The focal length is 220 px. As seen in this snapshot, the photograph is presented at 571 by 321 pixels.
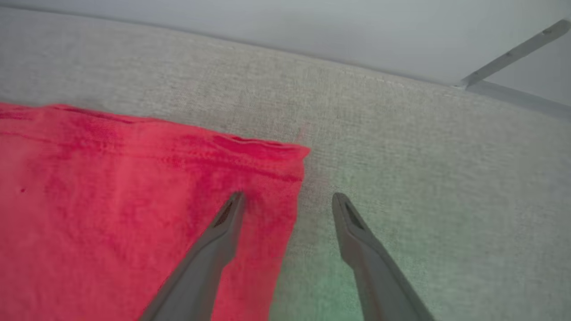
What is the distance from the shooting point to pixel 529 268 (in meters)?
0.134

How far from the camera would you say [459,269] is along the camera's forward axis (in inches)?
4.85

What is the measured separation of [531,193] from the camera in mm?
143

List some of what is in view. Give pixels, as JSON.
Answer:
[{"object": "slanting grey bar", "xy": [512, 53]}, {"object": "pale wall", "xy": [312, 26]}, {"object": "red garment", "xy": [112, 201]}]

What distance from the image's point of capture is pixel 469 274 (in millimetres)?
123

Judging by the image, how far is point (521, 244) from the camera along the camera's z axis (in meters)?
0.133
